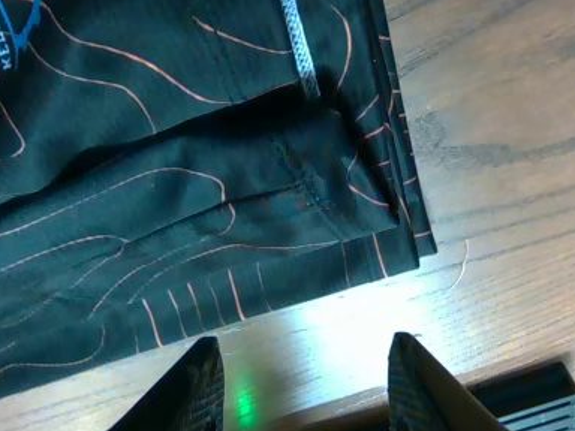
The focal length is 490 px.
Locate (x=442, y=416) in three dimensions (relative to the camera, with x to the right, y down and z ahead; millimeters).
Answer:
(20, 26, 63)

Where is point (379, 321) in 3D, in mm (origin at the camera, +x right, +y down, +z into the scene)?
(43, 49, 228)

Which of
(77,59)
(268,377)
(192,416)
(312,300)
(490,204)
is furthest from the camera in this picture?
(268,377)

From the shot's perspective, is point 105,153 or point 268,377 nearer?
point 105,153

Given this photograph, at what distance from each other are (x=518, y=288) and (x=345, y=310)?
0.274 ft

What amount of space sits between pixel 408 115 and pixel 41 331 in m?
0.157

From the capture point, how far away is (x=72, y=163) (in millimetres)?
133

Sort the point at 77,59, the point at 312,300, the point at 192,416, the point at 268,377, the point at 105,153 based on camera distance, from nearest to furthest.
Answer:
1. the point at 192,416
2. the point at 77,59
3. the point at 105,153
4. the point at 312,300
5. the point at 268,377

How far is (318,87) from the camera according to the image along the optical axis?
0.427 feet

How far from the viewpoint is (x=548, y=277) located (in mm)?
223

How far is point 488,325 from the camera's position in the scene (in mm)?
245

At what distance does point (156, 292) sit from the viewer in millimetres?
186

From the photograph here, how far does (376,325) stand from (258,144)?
13.0 centimetres

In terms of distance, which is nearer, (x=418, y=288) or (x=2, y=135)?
(x=2, y=135)

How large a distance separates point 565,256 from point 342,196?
0.132 metres

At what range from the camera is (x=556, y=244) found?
20.7 centimetres

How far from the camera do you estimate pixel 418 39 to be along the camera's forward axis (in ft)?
0.442

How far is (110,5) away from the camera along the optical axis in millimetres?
105

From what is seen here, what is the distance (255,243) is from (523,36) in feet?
0.338

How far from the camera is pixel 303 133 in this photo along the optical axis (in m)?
0.131

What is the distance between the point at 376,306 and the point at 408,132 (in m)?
0.093

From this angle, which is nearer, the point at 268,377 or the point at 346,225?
the point at 346,225

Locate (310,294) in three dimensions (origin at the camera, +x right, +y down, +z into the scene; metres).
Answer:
(0.009, 0.031, 0.192)
